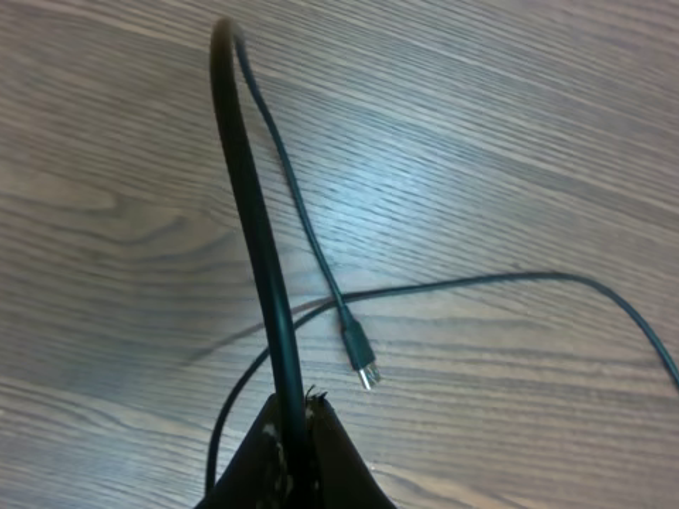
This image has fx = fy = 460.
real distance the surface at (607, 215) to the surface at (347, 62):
18.9cm
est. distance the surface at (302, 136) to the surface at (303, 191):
3.1cm
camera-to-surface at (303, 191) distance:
26.8cm
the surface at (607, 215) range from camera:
30.2cm
